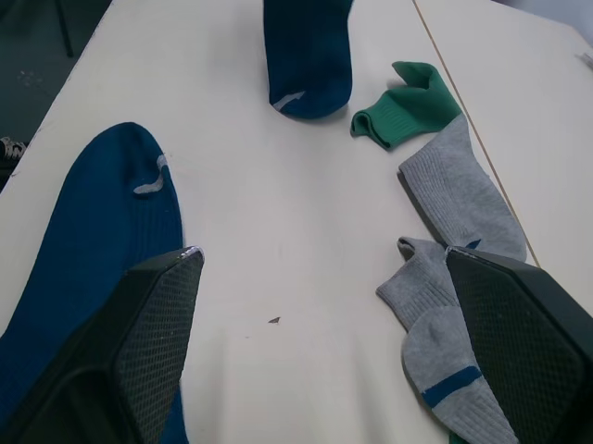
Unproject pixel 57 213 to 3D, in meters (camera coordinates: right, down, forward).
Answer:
(-0.136, -0.004, 0.204)

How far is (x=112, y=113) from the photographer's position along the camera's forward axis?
0.883 ft

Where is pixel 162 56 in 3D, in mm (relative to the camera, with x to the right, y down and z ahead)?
(-120, -146, 319)

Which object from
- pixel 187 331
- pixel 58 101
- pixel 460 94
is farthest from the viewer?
pixel 460 94

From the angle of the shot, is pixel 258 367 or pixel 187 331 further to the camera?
pixel 258 367

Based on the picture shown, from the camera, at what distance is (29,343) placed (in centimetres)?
16.6

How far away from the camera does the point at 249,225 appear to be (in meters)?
0.241

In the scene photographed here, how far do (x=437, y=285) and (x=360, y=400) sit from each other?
0.093 meters

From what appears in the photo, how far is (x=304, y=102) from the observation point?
322 millimetres

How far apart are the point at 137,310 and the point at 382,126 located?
12.00 inches

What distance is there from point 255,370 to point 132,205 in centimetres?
12.4

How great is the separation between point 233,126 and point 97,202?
0.398ft

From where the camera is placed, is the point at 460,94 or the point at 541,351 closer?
the point at 541,351

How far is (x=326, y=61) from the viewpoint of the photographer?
31.1 centimetres

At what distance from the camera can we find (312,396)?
191 mm

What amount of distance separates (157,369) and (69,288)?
14.2 centimetres

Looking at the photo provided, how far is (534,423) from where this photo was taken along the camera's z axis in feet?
0.217

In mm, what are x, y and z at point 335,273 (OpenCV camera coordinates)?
(25, 35, 238)

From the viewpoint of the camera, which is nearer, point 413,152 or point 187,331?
point 187,331

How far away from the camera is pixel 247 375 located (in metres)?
0.188

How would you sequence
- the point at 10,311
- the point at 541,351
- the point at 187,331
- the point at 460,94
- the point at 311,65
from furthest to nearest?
1. the point at 460,94
2. the point at 311,65
3. the point at 10,311
4. the point at 187,331
5. the point at 541,351

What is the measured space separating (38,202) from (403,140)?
28.9cm

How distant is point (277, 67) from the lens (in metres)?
0.313
